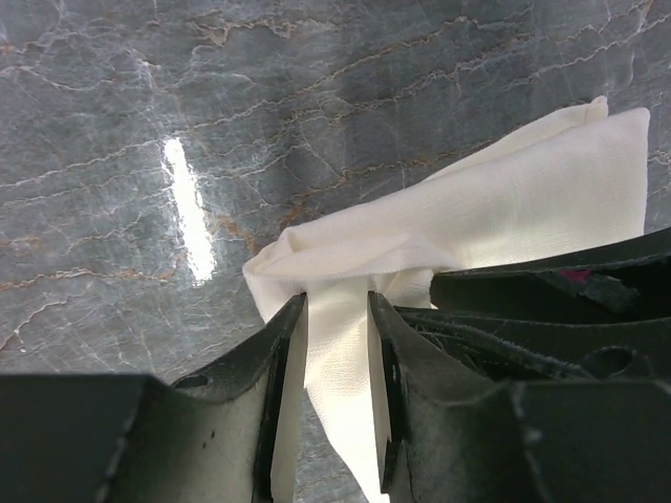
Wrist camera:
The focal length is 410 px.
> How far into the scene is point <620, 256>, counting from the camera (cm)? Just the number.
10.7
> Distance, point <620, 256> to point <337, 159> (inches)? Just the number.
4.1
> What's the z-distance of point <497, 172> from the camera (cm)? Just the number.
15.9
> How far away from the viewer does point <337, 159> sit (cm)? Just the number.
16.7
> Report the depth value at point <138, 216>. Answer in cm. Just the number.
16.4
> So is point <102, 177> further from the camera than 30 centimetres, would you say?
No.
